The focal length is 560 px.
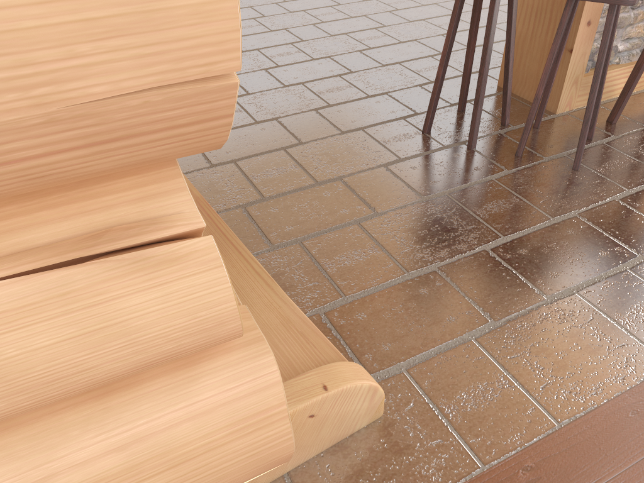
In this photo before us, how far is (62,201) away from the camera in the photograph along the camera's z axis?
0.67 metres

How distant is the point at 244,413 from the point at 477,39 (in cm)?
452

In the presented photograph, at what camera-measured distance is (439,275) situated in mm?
2302

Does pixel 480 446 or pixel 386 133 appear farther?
pixel 386 133

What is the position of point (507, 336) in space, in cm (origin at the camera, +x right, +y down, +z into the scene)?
(67, 34, 203)

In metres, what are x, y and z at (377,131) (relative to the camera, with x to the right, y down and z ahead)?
(0.33, -0.66, 3.34)

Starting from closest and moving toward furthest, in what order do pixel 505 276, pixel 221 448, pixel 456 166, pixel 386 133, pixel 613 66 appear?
pixel 221 448, pixel 505 276, pixel 456 166, pixel 386 133, pixel 613 66

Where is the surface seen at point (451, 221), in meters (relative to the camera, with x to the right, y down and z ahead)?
(0.60, -0.09, 2.60)

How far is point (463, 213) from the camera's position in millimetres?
2653

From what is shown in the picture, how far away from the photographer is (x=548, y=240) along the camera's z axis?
2479 millimetres

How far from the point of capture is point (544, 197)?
9.03 feet

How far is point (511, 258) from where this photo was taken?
238 cm

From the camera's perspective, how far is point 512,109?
356 cm

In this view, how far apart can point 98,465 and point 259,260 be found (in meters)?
1.64

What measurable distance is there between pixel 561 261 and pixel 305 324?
1212 mm

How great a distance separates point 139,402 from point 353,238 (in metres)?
1.78

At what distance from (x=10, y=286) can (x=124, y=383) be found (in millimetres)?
248

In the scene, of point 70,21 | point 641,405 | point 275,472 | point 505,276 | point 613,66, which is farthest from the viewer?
point 613,66

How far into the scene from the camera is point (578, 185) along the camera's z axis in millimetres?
2837

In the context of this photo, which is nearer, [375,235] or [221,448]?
[221,448]

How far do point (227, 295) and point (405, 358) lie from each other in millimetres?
1338

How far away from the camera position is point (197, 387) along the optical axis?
819mm

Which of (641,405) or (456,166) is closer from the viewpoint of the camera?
(641,405)
